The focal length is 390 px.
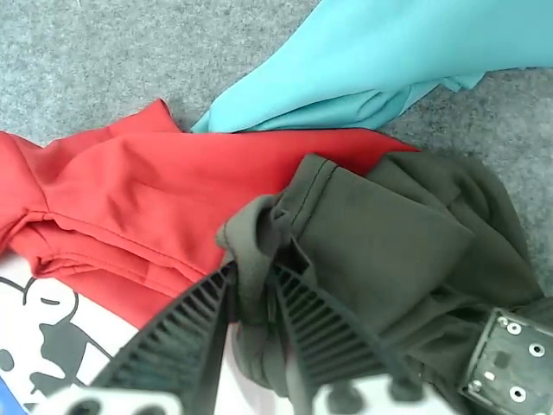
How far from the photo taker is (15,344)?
18.3cm

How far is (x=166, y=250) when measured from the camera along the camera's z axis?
18.3 cm

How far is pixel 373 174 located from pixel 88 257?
0.515ft

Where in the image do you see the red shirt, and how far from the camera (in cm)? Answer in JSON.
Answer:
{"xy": [155, 198], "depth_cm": 19.9}

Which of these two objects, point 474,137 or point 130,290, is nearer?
point 130,290

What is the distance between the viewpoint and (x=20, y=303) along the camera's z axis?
186 mm

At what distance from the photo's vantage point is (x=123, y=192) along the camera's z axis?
0.194 m

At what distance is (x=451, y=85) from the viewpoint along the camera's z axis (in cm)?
22.0

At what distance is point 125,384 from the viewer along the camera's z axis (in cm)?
7.9

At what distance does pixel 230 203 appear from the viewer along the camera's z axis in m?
0.219

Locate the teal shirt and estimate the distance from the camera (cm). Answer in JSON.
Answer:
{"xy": [388, 60], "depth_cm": 19.4}

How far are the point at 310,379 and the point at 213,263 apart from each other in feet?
0.375

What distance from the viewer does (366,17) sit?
0.669 feet

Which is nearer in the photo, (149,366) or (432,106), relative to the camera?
(149,366)

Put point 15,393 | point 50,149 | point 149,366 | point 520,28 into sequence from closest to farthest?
point 149,366 → point 15,393 → point 520,28 → point 50,149

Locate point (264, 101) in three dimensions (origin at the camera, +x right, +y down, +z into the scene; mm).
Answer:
(-6, -58, 210)

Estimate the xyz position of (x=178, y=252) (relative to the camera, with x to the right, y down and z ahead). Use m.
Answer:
(-0.046, 0.021, 0.184)

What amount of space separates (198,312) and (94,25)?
282 mm

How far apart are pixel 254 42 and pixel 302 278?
0.702 ft

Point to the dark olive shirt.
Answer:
(388, 234)
